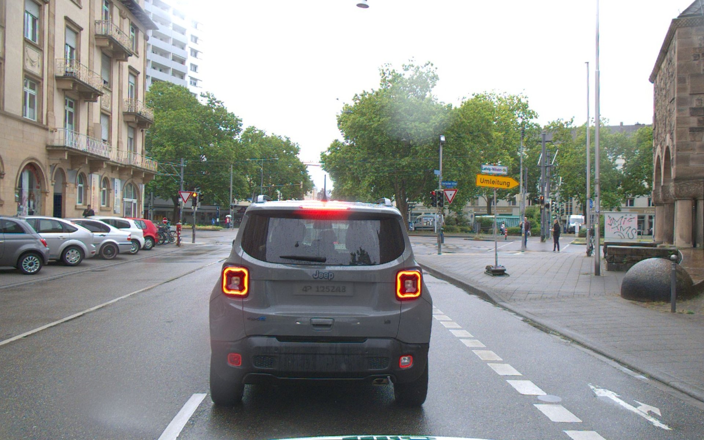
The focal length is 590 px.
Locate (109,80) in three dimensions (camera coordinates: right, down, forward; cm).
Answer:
(-1616, -843, 3847)

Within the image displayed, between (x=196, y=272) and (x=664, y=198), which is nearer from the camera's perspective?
(x=196, y=272)

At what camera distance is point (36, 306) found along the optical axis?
10752 millimetres

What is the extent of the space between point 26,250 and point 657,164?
2089cm

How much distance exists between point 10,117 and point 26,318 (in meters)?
20.2

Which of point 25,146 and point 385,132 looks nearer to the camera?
point 25,146

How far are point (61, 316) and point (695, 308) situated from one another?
10.6 meters

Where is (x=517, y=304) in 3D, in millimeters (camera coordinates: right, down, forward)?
(3045, 1601, 11284)

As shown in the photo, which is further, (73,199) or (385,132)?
(385,132)

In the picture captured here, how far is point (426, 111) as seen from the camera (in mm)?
72865

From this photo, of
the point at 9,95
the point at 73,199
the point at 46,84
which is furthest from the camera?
the point at 73,199

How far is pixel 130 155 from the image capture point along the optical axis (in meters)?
39.8

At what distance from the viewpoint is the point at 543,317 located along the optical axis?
997 cm

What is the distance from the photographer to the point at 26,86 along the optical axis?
28195 mm

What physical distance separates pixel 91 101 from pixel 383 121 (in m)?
40.9

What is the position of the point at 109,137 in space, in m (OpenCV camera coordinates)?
(-16.17, -4.90, 38.52)

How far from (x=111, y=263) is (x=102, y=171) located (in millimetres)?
18324

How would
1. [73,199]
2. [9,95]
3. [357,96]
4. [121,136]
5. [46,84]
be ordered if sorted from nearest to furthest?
[9,95] < [46,84] < [73,199] < [121,136] < [357,96]

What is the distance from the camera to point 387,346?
441cm

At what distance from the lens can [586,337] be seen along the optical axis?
8.15 m

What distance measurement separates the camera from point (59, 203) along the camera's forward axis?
3185cm

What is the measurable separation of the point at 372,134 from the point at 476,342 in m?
64.2

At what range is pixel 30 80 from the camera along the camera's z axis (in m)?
28.5
